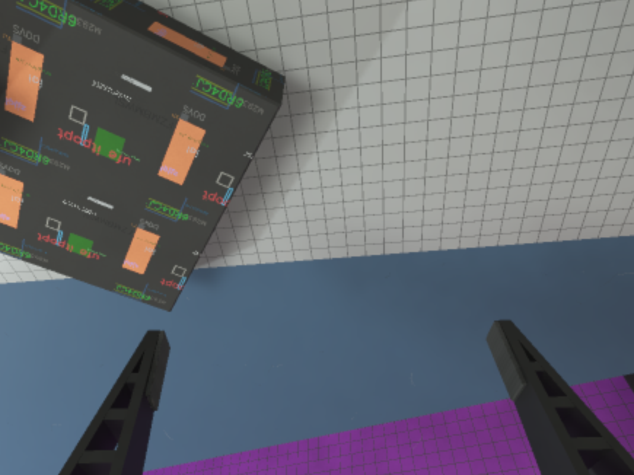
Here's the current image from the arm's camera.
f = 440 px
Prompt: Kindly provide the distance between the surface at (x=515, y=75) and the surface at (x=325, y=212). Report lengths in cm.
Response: About 8.7 cm.

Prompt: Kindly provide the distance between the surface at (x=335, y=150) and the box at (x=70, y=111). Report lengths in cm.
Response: About 9.4 cm.

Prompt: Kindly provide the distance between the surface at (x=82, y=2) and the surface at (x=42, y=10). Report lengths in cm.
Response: About 1.1 cm.

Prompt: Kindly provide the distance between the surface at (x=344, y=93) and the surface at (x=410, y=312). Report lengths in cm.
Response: About 12.5 cm.

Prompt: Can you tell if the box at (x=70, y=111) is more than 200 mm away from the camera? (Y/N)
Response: N.

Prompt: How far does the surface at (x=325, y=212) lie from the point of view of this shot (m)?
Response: About 0.192 m from the camera.

